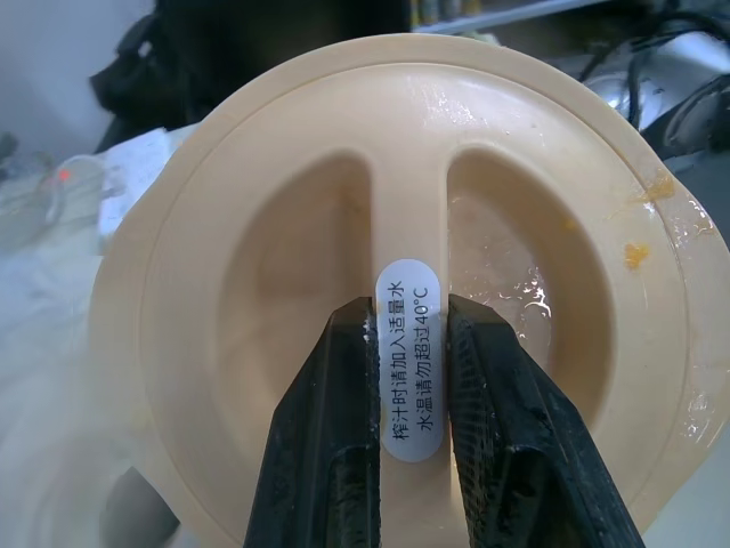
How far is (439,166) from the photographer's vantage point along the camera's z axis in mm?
95

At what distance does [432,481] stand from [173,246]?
7.5 cm

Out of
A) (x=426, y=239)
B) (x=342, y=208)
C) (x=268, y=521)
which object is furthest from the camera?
(x=342, y=208)

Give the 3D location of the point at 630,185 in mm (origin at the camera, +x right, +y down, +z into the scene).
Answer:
(62, -22, 102)

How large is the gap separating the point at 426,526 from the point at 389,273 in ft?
0.175

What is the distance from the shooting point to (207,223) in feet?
0.324

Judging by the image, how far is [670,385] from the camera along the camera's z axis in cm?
9.5

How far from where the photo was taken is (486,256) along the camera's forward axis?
0.377ft

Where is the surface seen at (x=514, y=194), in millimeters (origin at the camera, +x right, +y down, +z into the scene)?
(37, -20, 108)

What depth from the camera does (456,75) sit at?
107 mm

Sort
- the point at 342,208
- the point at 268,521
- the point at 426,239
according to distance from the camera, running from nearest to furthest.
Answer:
the point at 268,521 → the point at 426,239 → the point at 342,208

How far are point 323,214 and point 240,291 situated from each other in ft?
0.091

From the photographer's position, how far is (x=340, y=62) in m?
0.107

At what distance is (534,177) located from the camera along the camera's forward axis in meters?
0.101

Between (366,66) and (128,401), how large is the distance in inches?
3.71

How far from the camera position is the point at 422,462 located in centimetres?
8.9

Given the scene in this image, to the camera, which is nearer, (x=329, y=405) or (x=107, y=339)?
(x=329, y=405)

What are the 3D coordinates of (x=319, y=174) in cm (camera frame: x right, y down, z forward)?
(-1.0, -2.4, 10.3)

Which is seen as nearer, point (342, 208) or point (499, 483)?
point (499, 483)

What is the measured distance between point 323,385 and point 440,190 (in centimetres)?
4.9

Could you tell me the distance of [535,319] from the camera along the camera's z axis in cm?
11.2

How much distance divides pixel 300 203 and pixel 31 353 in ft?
1.543

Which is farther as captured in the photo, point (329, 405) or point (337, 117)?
point (337, 117)
